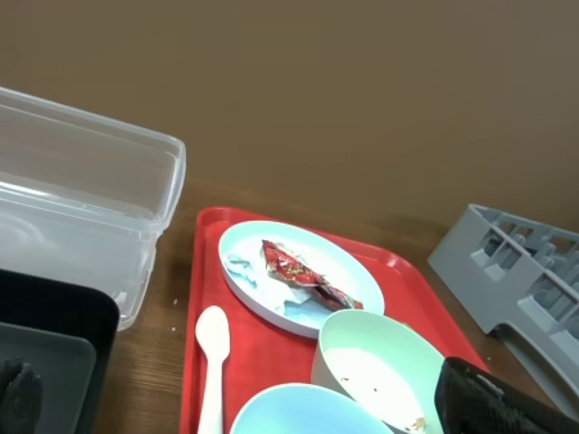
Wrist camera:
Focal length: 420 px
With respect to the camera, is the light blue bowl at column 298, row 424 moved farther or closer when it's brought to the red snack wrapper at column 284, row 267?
Farther
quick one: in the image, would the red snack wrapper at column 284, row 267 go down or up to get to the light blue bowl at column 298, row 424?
Down
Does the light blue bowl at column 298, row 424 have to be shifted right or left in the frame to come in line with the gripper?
Left
